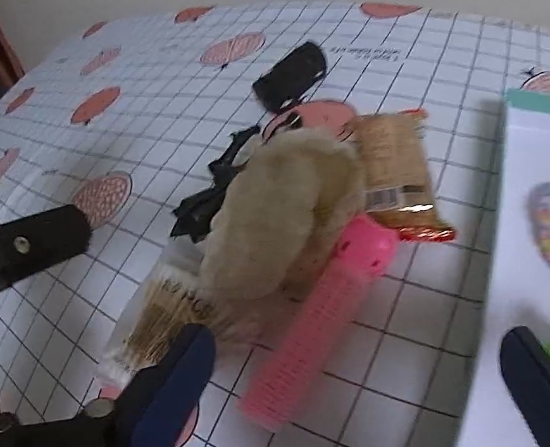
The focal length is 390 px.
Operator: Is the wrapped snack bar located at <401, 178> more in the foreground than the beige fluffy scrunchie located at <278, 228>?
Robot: nope
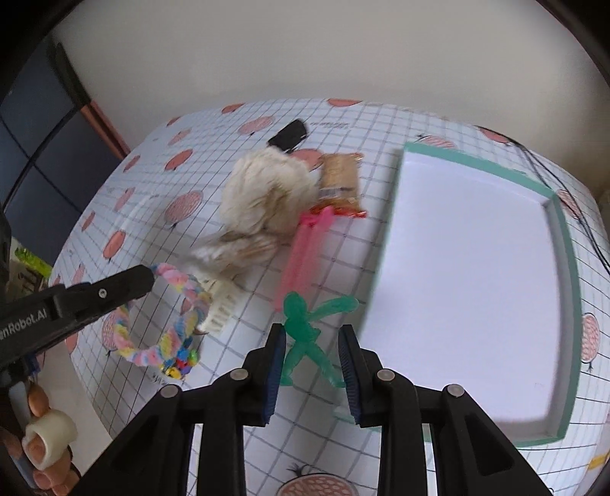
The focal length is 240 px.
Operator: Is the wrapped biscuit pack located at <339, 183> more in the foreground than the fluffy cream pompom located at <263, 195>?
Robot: nope
